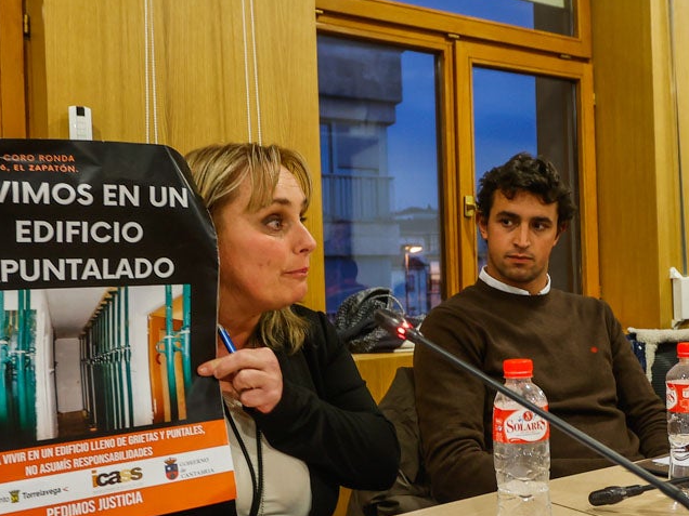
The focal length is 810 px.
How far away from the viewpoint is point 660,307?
10.2 feet

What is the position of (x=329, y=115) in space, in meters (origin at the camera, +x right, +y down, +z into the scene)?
(-0.04, -0.50, 2.89)

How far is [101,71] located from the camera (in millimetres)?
2133

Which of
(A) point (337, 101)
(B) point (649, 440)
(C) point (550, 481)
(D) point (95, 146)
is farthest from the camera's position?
(A) point (337, 101)

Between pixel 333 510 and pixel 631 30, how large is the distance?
102 inches

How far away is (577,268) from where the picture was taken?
336 centimetres

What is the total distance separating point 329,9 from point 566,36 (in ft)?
3.80

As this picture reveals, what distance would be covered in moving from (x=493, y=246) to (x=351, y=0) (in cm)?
122

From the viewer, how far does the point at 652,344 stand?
2.54 m

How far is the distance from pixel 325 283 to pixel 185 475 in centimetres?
169

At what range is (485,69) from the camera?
10.5 feet

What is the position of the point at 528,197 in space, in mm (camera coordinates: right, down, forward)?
(458, -150, 1962)

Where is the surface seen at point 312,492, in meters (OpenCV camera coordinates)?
(-0.05, 0.39, 1.34)

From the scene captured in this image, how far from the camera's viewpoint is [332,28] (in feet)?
9.15

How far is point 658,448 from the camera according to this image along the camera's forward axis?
6.27 ft

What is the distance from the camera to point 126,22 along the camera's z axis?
2166 millimetres

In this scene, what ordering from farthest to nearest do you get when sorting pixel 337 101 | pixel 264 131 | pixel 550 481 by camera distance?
1. pixel 337 101
2. pixel 264 131
3. pixel 550 481

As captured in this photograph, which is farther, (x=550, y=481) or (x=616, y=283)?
(x=616, y=283)

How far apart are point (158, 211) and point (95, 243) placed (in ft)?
0.27

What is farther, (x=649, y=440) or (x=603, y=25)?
(x=603, y=25)

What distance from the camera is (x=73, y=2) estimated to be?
211 centimetres

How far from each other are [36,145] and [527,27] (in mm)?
2696

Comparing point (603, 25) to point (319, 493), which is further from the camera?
point (603, 25)
